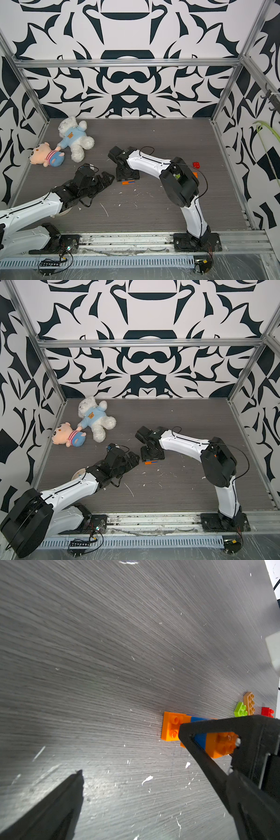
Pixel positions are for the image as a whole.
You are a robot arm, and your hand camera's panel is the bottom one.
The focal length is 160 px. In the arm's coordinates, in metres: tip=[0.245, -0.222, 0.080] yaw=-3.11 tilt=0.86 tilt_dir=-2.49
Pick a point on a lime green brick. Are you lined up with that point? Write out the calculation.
Lime green brick: at (240, 708)
Where the gripper would land, going straight down: (102, 753)
Gap right in the image ≈ 0.303 m
Gap up in the image ≈ 0.018 m
Image right, in the arm's axes = (cos(yaw), sin(yaw)) = (cos(-3.11), sin(-3.11)) = (-1.000, -0.032)
Image up, in the arm's axes = (-sin(yaw), cos(yaw)) = (0.032, -1.000)
Move = gap right · image right + gap up · image up = 0.303 · (-1.000, -0.032) + 0.018 · (0.032, -1.000) = (-0.302, -0.028) m
New position = tip + move = (0.245, -0.222) + (-0.302, -0.028) = (-0.057, -0.250) m
Distance to move = √((-0.302)² + (-0.028)²) = 0.303 m
Lined up (within 0.02 m)? 0.303 ≥ 0.02, so no
